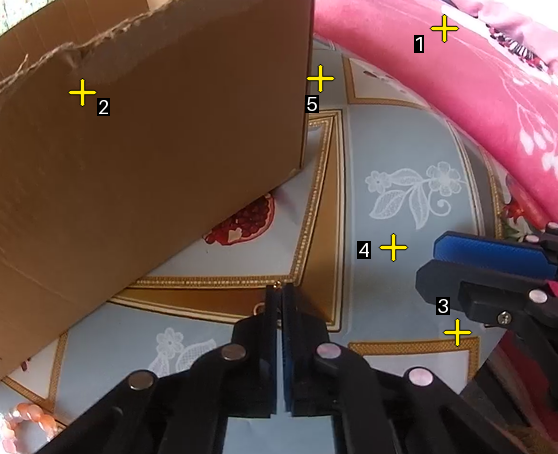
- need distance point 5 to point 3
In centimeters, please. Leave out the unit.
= 18.2
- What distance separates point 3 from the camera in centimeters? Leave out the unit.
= 11.5
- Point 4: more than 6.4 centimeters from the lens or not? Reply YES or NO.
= YES.
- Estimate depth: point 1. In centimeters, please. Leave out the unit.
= 24.1
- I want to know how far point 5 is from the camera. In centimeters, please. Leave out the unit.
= 18.9
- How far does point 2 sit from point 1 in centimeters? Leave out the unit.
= 36.3
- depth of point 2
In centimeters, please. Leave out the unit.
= 5.6
